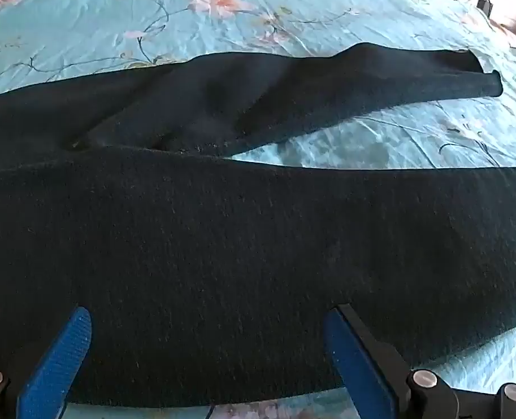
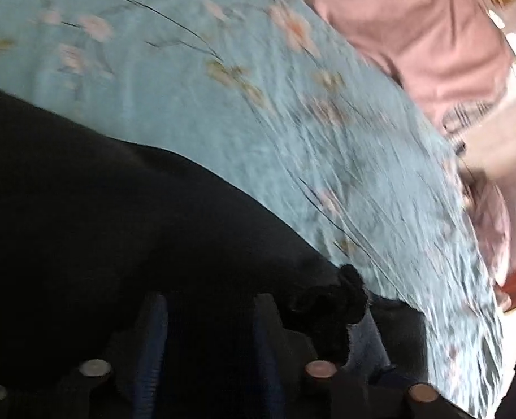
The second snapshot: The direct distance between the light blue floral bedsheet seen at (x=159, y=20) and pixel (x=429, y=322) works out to 0.422m.
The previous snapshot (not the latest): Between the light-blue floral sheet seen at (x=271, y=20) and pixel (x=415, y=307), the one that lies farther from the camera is the light-blue floral sheet seen at (x=271, y=20).
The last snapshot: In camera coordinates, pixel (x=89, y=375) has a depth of 0.070m.
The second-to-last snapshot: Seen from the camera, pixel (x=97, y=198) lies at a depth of 0.192m.
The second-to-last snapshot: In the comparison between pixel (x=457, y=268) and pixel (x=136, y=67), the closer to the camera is pixel (x=457, y=268).
